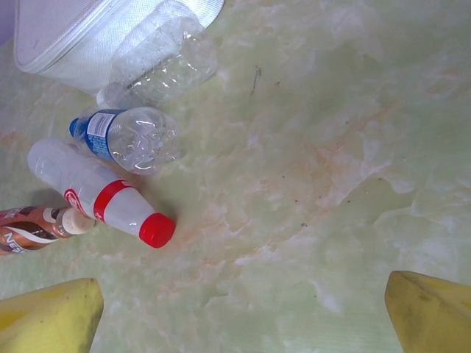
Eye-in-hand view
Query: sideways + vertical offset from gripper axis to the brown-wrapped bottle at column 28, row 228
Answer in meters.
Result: left: 0.248 m, down: 0.122 m
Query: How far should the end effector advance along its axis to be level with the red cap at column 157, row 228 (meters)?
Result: about 0.148 m
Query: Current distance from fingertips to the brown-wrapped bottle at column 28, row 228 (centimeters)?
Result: about 34.5 cm
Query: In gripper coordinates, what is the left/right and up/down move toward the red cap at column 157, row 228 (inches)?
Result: left: 2.9 in, down: 3.1 in
